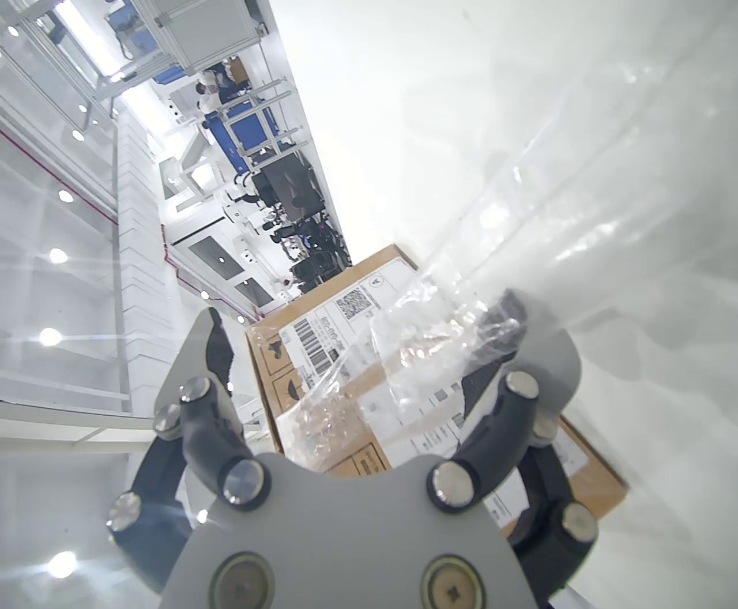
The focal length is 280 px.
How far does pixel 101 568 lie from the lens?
7.455 ft

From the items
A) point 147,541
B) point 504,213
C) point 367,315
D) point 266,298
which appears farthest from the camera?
point 266,298

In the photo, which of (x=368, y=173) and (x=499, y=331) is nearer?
(x=499, y=331)

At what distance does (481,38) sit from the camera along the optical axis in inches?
3.01

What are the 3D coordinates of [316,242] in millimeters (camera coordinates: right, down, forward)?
(-769, -982, 5024)

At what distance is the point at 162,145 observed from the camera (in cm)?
574.8

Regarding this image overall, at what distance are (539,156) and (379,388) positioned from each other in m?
0.15

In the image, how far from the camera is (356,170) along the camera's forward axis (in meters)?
0.24

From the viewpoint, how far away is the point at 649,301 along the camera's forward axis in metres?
0.07

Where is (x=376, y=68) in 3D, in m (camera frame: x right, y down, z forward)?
(0.010, -0.115, 0.132)

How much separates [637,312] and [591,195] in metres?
0.04

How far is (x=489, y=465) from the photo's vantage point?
0.06 metres

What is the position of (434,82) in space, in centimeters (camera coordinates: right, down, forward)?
(3.1, -8.6, 10.4)

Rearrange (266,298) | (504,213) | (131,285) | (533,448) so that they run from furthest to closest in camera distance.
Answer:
(266,298) > (131,285) > (504,213) > (533,448)

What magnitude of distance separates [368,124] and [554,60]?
12.9cm

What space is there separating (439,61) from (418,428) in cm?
17.4

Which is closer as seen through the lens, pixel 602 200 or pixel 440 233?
pixel 602 200

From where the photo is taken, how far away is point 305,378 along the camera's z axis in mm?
202

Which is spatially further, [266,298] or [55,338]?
[266,298]

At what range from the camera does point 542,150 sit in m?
0.08

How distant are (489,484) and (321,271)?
17.034 feet

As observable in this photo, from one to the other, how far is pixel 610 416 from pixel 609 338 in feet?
0.16

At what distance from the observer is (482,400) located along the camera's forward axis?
77mm
